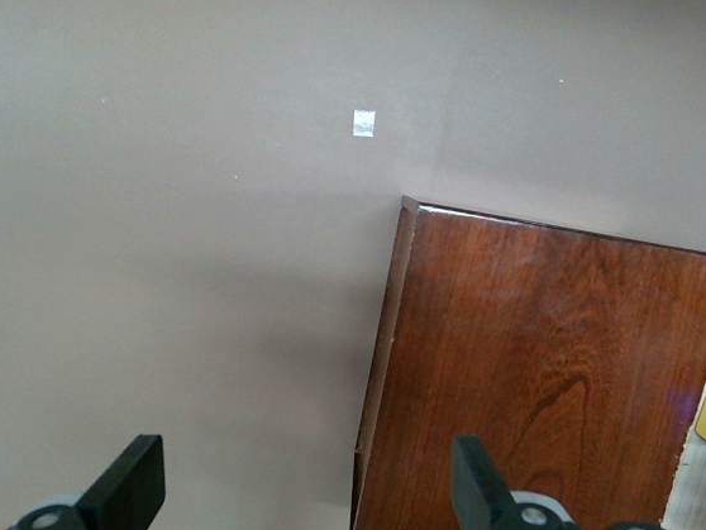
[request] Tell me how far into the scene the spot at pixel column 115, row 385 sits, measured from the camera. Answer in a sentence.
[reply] Measured from the camera, the spot at pixel column 115, row 385 is 63.9 centimetres away.
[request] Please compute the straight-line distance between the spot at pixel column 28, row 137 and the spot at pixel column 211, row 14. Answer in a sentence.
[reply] The real-world distance between the spot at pixel column 28, row 137 and the spot at pixel column 211, row 14 is approximately 27.2 centimetres.
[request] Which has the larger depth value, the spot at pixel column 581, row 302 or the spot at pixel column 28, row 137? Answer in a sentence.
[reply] Between the spot at pixel column 581, row 302 and the spot at pixel column 28, row 137, the one lying at greater depth is the spot at pixel column 28, row 137.
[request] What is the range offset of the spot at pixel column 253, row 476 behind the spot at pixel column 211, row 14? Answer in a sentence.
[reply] Behind the spot at pixel column 211, row 14, at a greater camera distance, sits the spot at pixel column 253, row 476, by 9.6 centimetres.
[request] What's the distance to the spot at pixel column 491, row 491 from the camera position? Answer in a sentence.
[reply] The spot at pixel column 491, row 491 lies at roughly 11.7 centimetres from the camera.
